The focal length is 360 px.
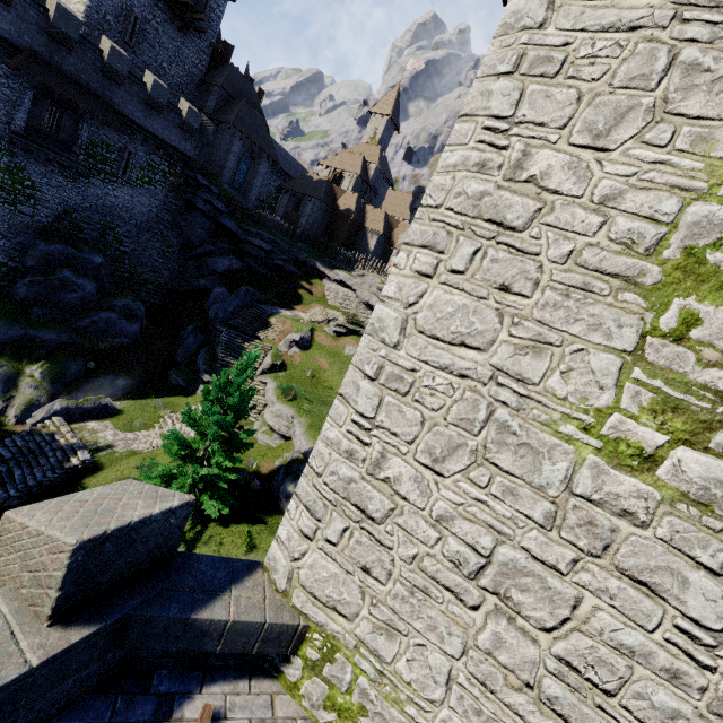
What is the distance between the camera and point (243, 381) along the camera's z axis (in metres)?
14.1

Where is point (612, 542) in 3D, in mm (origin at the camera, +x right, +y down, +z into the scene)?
(2322, 1675, 3340)

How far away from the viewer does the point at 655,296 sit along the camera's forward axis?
10.7 ft

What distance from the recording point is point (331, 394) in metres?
26.6

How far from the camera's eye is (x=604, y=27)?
349cm

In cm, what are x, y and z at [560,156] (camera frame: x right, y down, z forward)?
(200, -205, 362)

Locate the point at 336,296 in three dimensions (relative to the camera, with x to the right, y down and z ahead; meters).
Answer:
(-2.74, -7.01, 39.00)

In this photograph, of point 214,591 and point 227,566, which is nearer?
point 214,591

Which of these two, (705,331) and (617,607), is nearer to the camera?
(705,331)

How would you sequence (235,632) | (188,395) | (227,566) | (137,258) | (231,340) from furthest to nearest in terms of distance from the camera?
(137,258) → (231,340) → (188,395) → (227,566) → (235,632)

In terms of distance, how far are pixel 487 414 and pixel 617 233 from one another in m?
2.11

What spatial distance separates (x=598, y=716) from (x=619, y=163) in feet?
16.9

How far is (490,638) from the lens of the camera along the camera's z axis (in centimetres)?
375

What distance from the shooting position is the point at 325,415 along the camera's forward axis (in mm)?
21422

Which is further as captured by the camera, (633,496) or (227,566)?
(227,566)

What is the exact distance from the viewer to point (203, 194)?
33.0 metres

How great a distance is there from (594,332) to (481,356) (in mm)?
1052

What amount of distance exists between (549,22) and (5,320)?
30738 millimetres

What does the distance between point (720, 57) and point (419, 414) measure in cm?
417

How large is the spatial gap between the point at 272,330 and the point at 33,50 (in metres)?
22.2

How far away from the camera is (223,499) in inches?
578

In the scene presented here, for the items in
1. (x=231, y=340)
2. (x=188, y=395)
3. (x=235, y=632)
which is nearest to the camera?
(x=235, y=632)

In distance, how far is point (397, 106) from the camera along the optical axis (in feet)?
178
